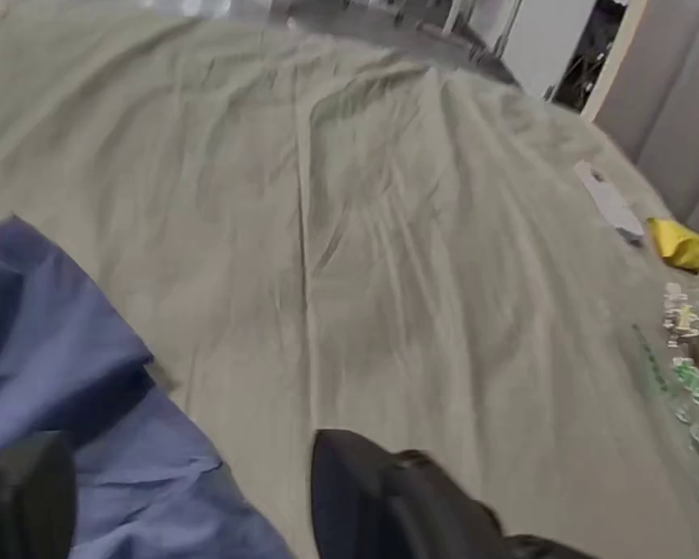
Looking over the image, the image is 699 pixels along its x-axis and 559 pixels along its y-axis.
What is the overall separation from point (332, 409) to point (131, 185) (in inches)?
8.01

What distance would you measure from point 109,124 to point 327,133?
0.205m

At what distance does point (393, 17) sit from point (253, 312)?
3704 mm

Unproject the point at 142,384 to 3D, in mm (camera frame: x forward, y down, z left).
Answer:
(197, 51, 94)

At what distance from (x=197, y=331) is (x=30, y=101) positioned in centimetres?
29.2

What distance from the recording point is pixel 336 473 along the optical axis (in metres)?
0.099

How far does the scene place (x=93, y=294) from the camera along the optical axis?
0.212 metres

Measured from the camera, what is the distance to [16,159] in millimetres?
266

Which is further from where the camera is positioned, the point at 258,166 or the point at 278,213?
the point at 258,166

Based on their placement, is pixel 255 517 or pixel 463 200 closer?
pixel 255 517

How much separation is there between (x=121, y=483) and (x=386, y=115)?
1.513ft

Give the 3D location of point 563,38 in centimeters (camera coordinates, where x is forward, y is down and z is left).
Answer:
(219.8, -122.9, -126.4)

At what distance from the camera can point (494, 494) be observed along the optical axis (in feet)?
0.764

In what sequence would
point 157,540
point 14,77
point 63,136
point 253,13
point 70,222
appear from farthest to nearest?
point 253,13, point 14,77, point 63,136, point 70,222, point 157,540

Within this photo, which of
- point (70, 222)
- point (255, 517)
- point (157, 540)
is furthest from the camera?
point (70, 222)

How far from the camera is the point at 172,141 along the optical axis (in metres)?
0.344

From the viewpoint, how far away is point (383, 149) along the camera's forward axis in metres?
0.447

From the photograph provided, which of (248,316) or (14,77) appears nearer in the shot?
(248,316)

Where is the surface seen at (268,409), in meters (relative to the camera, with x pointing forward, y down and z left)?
(0.219, 0.064, 0.037)

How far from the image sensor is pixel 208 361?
0.223 metres

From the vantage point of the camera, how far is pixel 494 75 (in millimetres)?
2905

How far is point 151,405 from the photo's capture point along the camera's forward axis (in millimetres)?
192

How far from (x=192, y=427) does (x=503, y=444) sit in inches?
6.91
